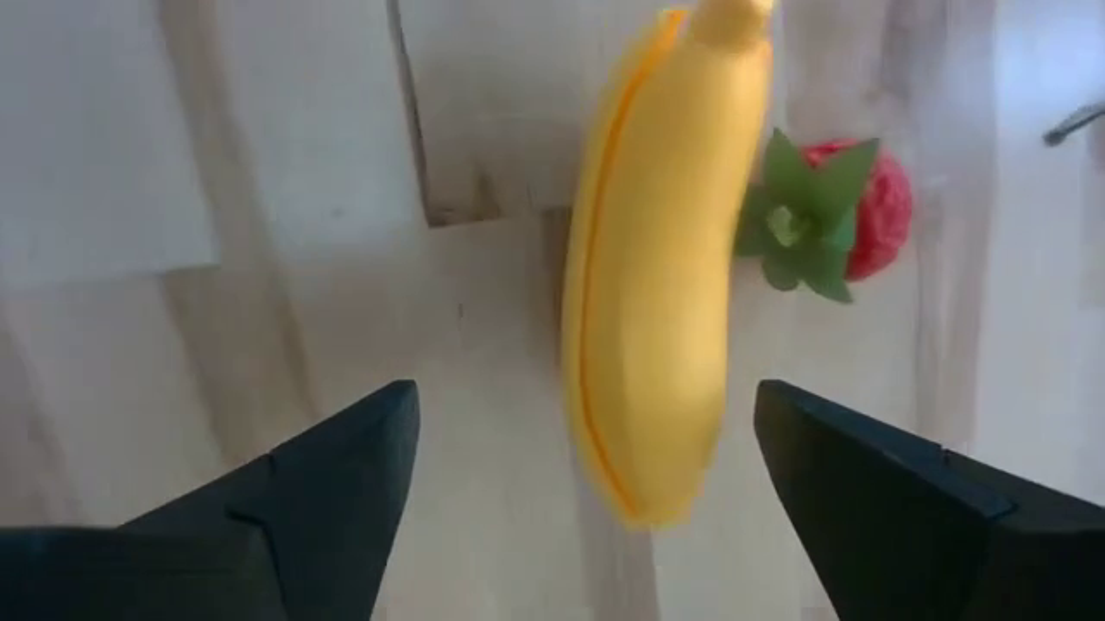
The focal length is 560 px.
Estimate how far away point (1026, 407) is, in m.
0.164
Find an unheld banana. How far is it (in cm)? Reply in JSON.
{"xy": [665, 275], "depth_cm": 9.7}
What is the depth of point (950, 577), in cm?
6.4
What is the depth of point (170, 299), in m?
0.118
